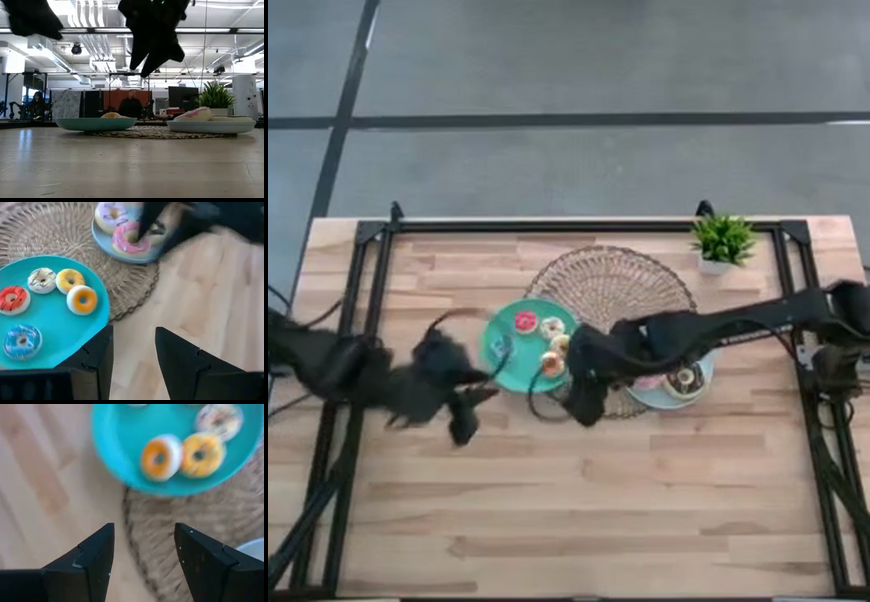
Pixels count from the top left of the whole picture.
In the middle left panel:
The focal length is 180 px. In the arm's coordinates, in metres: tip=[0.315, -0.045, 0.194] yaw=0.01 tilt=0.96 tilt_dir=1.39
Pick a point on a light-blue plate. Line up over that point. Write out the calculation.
Light-blue plate: pixel (103, 242)
Spot straight below the gripper: (94, 385)
Offset right in the picture: about -0.010 m, after correcting for the viewing angle (in raw pixels, the point is right of the landing spot)
Offset up in the picture: about 0.274 m
Picture right, in the arm's axes = (cos(yaw), sin(yaw)) = (cos(0.01), sin(0.01)) = (1.000, 0.010)
Picture up, in the arm's axes = (-sin(yaw), cos(yaw)) = (-0.010, 1.000)
Move = offset right * picture right + offset up * picture up = -0.010 * (1.000, 0.010) + 0.274 * (-0.010, 1.000) = (-0.013, 0.274) m
Goal = tip + move = (0.315, -0.045) + (-0.013, 0.274) = (0.302, 0.229) m
Distance to move = sqrt((-0.013)^2 + 0.274^2) = 0.274 m
Lined up to begin with (within 0.02 m)? 0.274 >= 0.02, so no
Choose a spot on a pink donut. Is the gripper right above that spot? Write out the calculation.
Pink donut: pixel (129, 239)
Spot straight below the gripper: (94, 385)
Offset right in the picture: about 0.043 m
Offset up in the picture: about 0.278 m
Picture right, in the arm's axes = (cos(yaw), sin(yaw)) = (cos(0.01), sin(0.01)) = (1.000, 0.010)
Picture up, in the arm's axes = (-sin(yaw), cos(yaw)) = (-0.010, 1.000)
Move = offset right * picture right + offset up * picture up = 0.043 * (1.000, 0.010) + 0.278 * (-0.010, 1.000) = (0.040, 0.278) m
Goal = tip + move = (0.315, -0.045) + (0.040, 0.278) = (0.355, 0.233) m
Distance to move = sqrt(0.040^2 + 0.278^2) = 0.281 m
Lined up (within 0.02 m)? 0.281 >= 0.02, so no
